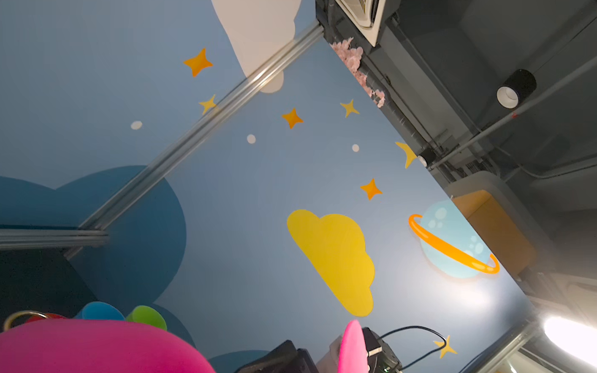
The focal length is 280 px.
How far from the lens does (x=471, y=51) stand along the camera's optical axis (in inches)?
114.57

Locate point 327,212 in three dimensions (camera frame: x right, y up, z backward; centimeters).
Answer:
(8.9, -7.9, -82.8)

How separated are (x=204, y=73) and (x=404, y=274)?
713 millimetres

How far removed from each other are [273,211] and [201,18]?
44.3 centimetres

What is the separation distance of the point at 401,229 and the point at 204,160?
60.4cm

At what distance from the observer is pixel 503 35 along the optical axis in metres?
2.53

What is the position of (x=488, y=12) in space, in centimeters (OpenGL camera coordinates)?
(169.0, 141.6, -253.8)

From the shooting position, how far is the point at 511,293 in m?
0.75

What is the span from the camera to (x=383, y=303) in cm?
77.7

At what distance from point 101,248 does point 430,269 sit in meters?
0.95

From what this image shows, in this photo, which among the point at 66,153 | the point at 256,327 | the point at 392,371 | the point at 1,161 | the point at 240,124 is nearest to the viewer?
the point at 392,371

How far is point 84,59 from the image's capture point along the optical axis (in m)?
0.54

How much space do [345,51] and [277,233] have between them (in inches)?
23.75

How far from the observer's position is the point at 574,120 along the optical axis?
231.0 cm

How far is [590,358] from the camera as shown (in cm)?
51.3

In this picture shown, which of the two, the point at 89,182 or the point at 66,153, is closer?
the point at 66,153

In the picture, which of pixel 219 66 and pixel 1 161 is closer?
pixel 1 161

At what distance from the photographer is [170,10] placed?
1.855ft

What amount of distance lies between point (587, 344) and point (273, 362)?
0.73 meters

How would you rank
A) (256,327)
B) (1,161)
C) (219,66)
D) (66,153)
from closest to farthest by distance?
(1,161) < (66,153) < (219,66) < (256,327)

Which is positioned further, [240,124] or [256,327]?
[240,124]

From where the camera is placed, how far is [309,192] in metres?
0.84

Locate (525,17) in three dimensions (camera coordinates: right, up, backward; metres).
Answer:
(1.837, 1.256, -2.283)
